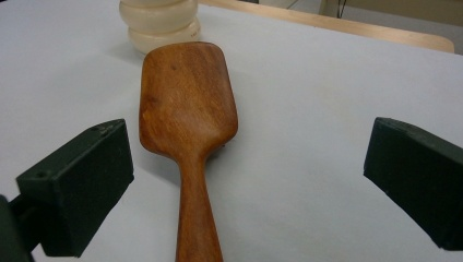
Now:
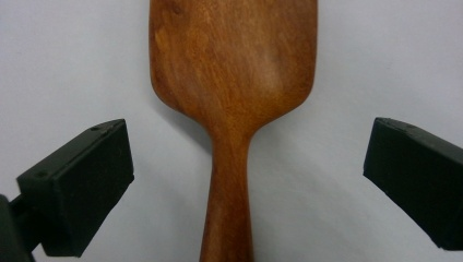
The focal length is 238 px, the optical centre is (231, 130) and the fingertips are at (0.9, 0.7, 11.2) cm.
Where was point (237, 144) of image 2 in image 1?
[195, 161]
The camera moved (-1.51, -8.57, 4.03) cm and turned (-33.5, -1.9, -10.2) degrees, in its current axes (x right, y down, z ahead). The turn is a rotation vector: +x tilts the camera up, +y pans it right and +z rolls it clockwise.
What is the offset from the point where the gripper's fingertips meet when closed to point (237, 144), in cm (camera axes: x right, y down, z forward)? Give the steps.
Same point in image 1: (195, 161)
Lens distortion: small
With the camera's turn undone = (195, 161) rotated by (33.5, 1.9, 10.2) degrees = (208, 7)
Disparity in y = 7 - 144 = -137 px
Pixels from centre = 7 - 130 = -123 px
Depth = (focal length * move down - pixels from centre * move ahead) / disparity = (238 * (-8.57) - (-123) * 4.03) / (-137) = (-2039.66 - (-495.69)) / (-137) = -1543.97 / (-137) = 11.3 cm
Right of the camera = (x - centre x) * depth / focal length = (237 - 231) * 11.3 / 238 = 0.3 cm
Down from the camera = (y - centre y) * depth / focal length = (144 - 130) * 11.3 / 238 = 0.7 cm
From the fingertips = (right, down, depth) - fingertips = (0.3, 0.7, 11.3) - (0.9, 0.7, 11.2) = (-0.6, 0.0, 0.1) cm
Between the fingers? yes
